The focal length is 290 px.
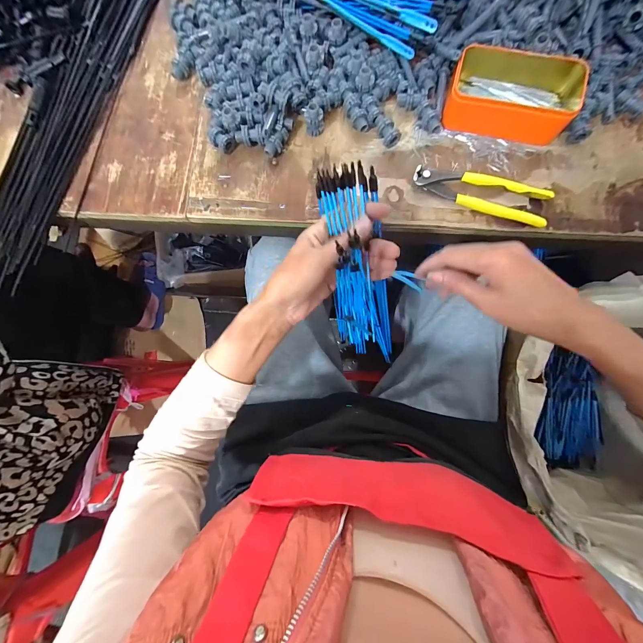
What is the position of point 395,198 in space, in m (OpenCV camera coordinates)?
(0.096, -0.161, 0.382)

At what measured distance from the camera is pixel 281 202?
391 millimetres

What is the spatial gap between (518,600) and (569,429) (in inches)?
27.68

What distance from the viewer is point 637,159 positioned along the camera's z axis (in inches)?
14.03

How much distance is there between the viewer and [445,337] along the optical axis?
438 millimetres

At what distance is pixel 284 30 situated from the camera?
0.405 metres

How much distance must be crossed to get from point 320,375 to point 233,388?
17.9 cm

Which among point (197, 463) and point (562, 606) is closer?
point (562, 606)

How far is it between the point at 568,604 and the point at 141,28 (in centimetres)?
77.0

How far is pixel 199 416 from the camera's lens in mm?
314

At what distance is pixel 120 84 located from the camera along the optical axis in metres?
0.429

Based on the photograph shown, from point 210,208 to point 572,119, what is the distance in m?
0.457

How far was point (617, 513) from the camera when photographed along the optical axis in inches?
21.29

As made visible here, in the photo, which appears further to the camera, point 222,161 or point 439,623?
point 222,161

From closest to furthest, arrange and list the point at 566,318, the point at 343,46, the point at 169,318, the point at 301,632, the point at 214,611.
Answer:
the point at 301,632, the point at 214,611, the point at 566,318, the point at 343,46, the point at 169,318

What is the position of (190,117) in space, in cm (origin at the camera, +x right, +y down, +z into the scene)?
(-18.8, -29.2, 42.0)

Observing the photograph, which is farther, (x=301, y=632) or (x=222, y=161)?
(x=222, y=161)

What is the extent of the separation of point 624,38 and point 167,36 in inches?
23.80

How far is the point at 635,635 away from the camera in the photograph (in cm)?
15.5

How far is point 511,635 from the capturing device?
15.0cm

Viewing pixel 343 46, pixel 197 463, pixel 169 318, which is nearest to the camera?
pixel 197 463

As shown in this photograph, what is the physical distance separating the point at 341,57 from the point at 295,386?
1.533 feet

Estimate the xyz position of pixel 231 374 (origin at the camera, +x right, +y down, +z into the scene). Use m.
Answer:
(-0.096, 0.056, 0.311)
